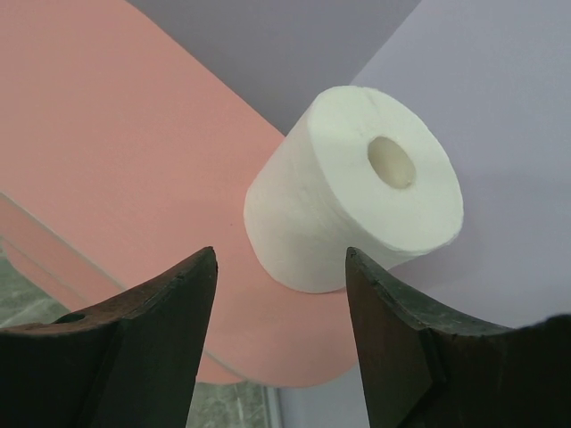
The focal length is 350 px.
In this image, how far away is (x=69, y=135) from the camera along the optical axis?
224mm

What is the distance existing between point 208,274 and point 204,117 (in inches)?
7.07

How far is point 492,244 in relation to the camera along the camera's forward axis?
0.290 m

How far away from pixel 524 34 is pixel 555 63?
0.038 meters

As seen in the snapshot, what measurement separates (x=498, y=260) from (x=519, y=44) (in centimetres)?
17.5

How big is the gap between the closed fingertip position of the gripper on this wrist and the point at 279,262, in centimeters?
9.0

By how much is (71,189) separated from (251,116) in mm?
151

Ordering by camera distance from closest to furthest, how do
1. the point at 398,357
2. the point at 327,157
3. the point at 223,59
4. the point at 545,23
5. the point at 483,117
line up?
the point at 398,357, the point at 327,157, the point at 545,23, the point at 483,117, the point at 223,59

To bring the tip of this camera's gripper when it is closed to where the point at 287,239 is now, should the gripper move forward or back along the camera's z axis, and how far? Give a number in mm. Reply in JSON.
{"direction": "forward", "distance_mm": 71}

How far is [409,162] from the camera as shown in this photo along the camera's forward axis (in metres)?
0.213

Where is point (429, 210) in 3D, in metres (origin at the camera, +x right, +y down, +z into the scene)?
(0.079, -0.001, 0.202)

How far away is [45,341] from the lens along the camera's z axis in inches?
1.88

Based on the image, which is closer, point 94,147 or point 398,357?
point 398,357

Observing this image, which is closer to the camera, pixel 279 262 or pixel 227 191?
pixel 279 262

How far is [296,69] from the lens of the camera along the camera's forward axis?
45.3 centimetres

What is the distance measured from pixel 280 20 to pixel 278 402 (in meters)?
0.561

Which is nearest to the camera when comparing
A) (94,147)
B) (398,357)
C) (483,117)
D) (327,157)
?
(398,357)

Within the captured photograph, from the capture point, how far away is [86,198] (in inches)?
8.44

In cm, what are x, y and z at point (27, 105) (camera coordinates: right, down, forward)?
(-16.8, -6.8, 22.0)

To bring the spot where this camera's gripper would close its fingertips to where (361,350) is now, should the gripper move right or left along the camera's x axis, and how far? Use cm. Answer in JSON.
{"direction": "right", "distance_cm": 2.8}

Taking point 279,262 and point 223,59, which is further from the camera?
point 223,59

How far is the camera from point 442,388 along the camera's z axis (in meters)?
0.058

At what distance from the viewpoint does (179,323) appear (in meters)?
0.102

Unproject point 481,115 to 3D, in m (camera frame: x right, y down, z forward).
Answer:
(0.164, -0.084, 0.303)

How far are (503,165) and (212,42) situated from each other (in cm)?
33.8

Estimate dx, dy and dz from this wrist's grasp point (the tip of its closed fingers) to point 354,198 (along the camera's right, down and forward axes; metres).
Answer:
(0.037, -0.025, 0.030)

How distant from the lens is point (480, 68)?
305mm
